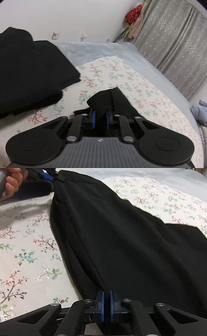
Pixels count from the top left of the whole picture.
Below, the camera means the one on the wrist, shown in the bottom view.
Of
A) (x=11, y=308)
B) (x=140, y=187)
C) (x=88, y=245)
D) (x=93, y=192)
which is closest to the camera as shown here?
(x=11, y=308)

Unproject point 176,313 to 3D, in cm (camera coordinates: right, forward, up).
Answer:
(4.1, 7.3, -3.5)

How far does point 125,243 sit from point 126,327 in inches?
4.87

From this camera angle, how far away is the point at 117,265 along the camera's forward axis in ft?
0.57

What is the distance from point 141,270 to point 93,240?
0.233ft

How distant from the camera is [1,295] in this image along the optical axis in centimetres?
14.7

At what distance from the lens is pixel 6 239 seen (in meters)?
0.23

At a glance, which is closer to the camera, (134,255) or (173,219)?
(134,255)

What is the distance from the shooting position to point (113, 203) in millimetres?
303

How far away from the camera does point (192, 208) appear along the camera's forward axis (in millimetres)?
396

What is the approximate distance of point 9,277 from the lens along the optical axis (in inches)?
6.75

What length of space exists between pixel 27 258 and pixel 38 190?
255mm

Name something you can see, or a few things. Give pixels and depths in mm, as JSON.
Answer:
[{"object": "black pants", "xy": [128, 245], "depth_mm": 210}, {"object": "floral bedspread", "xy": [25, 258], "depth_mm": 203}]

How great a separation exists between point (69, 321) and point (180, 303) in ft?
0.42

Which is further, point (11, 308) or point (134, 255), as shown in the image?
point (134, 255)

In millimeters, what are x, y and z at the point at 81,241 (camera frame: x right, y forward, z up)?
(-28, 191, 13)

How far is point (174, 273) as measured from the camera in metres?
0.19

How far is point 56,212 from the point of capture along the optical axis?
0.928 ft
